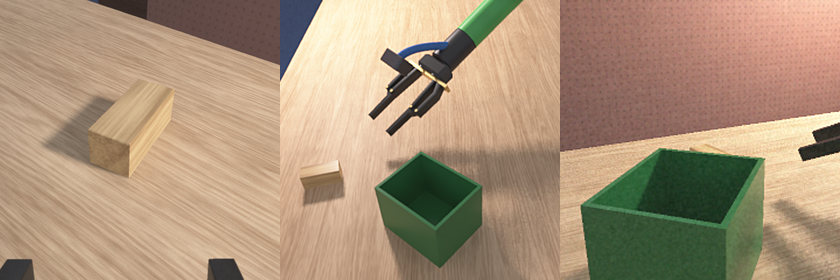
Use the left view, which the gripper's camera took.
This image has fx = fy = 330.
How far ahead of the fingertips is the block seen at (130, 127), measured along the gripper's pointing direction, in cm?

It's 10.3 centimeters.

